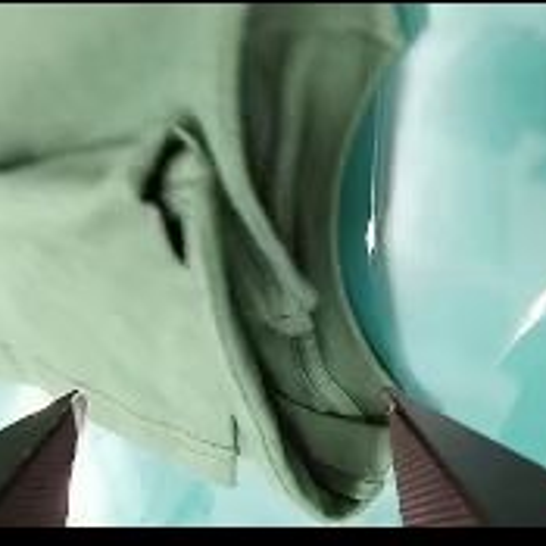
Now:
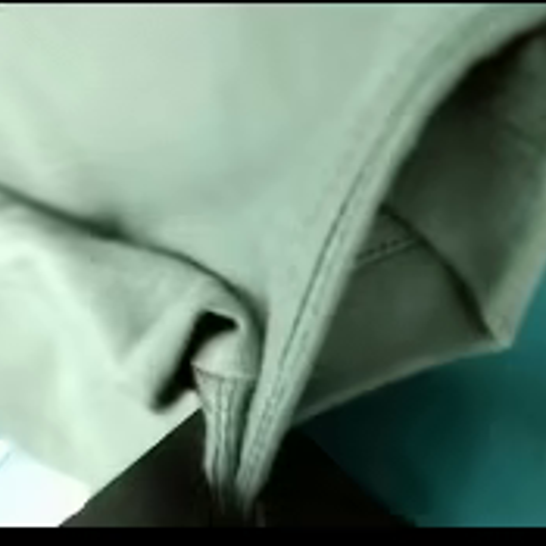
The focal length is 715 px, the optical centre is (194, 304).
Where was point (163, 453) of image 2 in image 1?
on the gripper
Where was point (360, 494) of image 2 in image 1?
on the gripper
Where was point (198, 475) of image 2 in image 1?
on the gripper
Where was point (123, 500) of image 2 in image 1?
on the gripper
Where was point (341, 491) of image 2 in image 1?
on the gripper
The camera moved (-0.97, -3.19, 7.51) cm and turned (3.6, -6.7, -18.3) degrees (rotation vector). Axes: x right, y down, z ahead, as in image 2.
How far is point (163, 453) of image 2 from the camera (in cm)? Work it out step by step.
In image 1: it moves with the camera, so can't triangulate
Depth ≈ 12.9 cm
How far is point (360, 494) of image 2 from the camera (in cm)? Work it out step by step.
In image 1: it moves with the camera, so can't triangulate
Depth ≈ 11.5 cm
